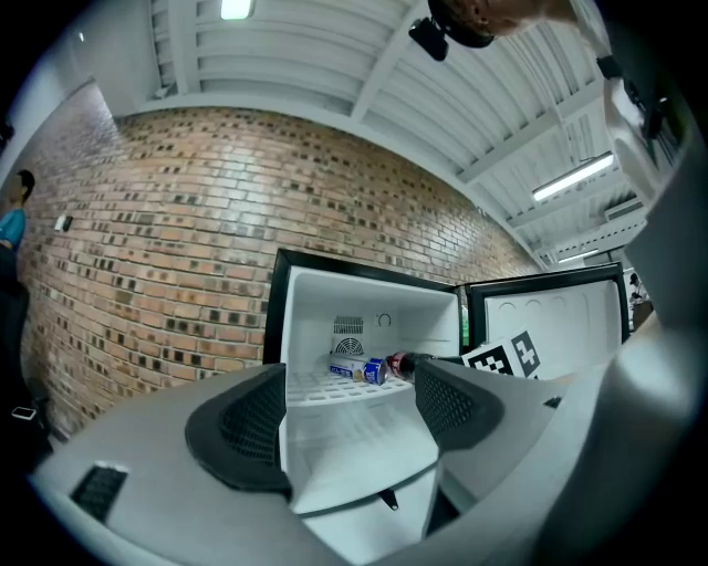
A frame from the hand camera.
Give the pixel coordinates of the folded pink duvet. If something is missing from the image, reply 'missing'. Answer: missing
Locate the small blue-and-white bottle and estimate the distance from the camera (inches). If something is missing from the image, reply 'missing'. Answer: (360, 368), 12.9 inches
